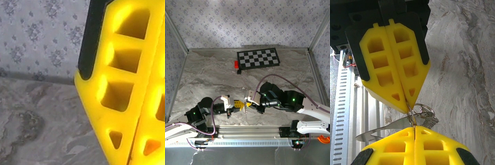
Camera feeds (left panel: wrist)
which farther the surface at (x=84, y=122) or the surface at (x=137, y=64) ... surface at (x=84, y=122)
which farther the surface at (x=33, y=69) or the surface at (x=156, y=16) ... surface at (x=33, y=69)
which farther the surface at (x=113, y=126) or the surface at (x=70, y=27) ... surface at (x=70, y=27)
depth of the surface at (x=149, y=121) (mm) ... 94
